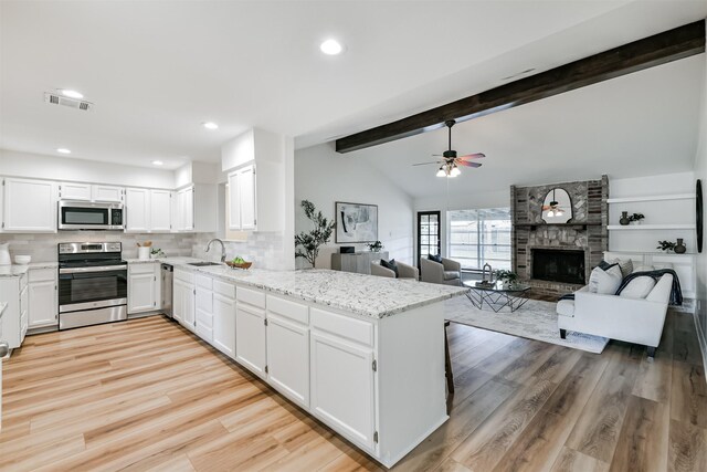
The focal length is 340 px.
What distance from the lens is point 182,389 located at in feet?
9.53

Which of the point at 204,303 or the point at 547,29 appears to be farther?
the point at 204,303

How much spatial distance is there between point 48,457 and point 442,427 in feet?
8.23

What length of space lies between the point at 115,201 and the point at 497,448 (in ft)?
19.1

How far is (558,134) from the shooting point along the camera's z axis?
588 cm

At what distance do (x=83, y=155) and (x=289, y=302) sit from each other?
4.27 meters

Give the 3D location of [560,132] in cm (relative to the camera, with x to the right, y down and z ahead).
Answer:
(357, -179, 580)

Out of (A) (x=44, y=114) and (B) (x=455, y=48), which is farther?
(A) (x=44, y=114)

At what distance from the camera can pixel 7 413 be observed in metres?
2.51

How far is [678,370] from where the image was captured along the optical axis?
320cm

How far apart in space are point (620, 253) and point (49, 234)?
9.91 metres

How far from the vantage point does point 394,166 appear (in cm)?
860

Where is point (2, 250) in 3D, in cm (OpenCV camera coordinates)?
(-439, 18, 421)

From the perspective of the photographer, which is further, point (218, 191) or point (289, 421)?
point (218, 191)

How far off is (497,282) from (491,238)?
3.35 m

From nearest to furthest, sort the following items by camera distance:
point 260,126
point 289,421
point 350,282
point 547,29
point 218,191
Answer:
point 547,29
point 289,421
point 350,282
point 260,126
point 218,191

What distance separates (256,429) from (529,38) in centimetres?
313

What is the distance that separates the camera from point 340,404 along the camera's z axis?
7.00 feet

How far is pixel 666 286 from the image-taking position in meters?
3.55

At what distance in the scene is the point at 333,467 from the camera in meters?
1.97

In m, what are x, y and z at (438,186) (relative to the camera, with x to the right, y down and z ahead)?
(2.29, -1.35, 9.12)

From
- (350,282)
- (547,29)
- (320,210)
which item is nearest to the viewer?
(547,29)

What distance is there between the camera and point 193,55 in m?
2.24
